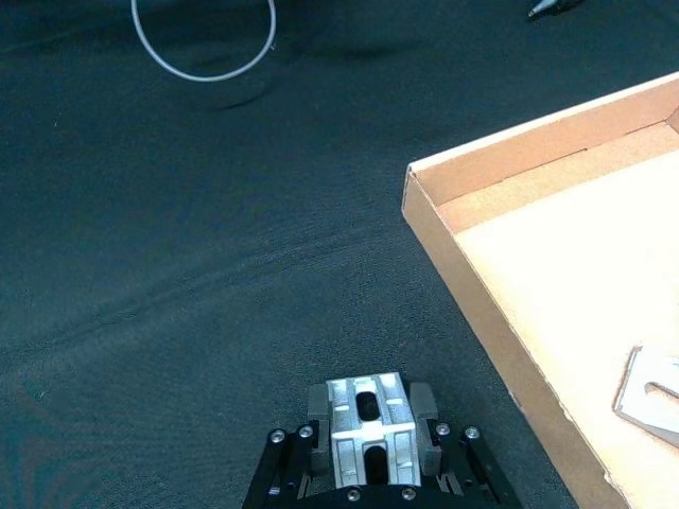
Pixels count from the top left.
How far from the camera would you say the surface at (542, 284) is?
[1] 219mm [2] 441mm [3] 54mm [4] 108mm
[1]
How much distance separates the camera from the angle iron at pixel (368, 423)?
[1] 159mm [2] 76mm [3] 36mm
[1]
Is the surface at (634, 191) at less than 100mm from the camera?
[1] Yes [2] No
[2]
is the camera less than 100mm away from the surface at (363, 33)
[1] No [2] Yes
[1]
Please compute the straight-line distance between the angle iron at pixel (368, 423) and the surface at (634, 191).
[1] 775mm [2] 407mm [3] 1476mm [4] 214mm
[4]
What's the depth to the surface at (614, 167)?
[1] 256mm [2] 399mm
[1]
How far does the camera sit from the surface at (24, 160)?
[1] 168mm [2] 104mm [3] 272mm
[3]
How far into the scene is the surface at (297, 364), counting from the camera?
[1] 426mm [2] 204mm
[2]
